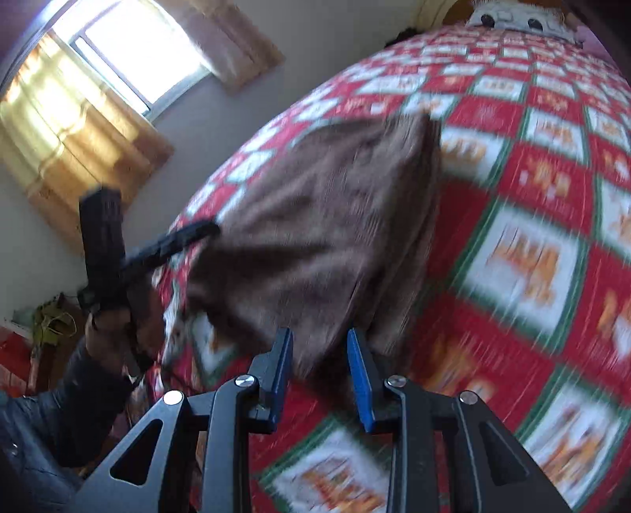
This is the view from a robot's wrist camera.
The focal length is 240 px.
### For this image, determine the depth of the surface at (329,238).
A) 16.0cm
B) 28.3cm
A

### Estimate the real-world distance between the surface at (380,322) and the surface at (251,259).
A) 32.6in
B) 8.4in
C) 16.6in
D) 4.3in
D

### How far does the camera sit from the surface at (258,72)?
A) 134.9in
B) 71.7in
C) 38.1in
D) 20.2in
C

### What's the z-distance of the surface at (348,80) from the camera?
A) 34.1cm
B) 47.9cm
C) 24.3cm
B

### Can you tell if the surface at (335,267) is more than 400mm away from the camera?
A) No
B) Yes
A

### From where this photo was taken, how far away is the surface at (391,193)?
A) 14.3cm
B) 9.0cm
A

